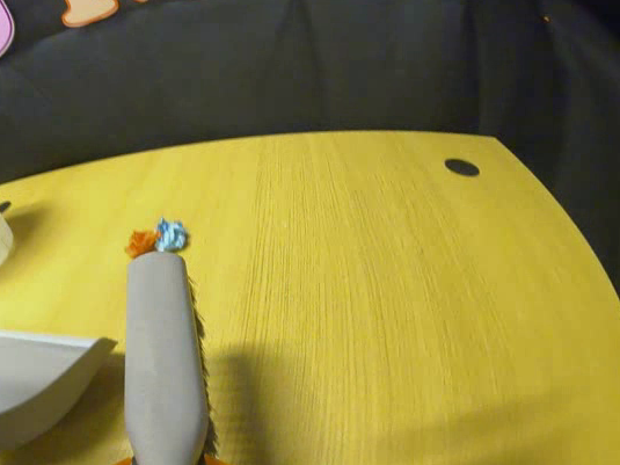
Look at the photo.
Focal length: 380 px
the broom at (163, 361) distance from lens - 5 inches
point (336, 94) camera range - 27 inches
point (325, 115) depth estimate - 28 inches
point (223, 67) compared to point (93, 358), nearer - point (93, 358)
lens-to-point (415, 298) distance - 14 inches
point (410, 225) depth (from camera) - 18 inches
